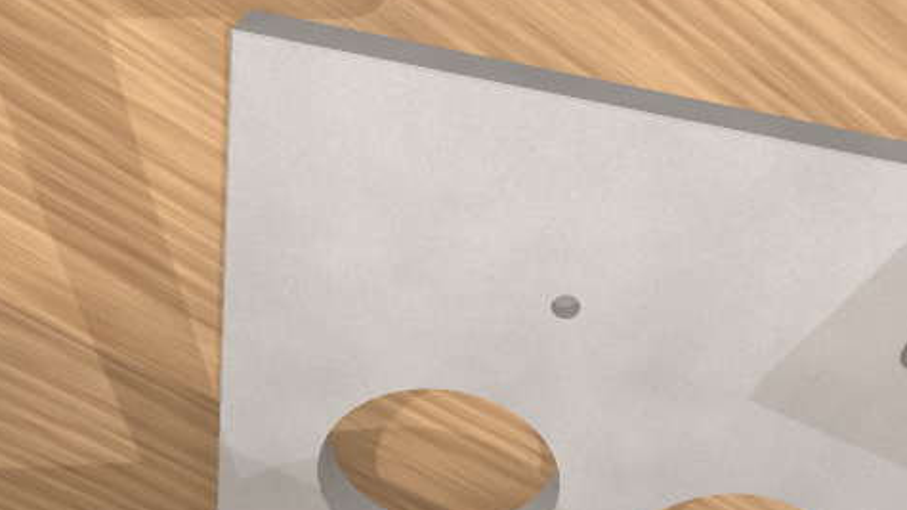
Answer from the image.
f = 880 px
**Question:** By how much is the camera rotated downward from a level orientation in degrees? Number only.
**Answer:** 58

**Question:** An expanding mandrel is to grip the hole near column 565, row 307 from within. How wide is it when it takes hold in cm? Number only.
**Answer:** 0.5

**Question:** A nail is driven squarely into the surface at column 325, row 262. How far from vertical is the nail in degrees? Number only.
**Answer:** 0

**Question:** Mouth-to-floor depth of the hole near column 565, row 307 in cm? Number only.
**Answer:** 0.4

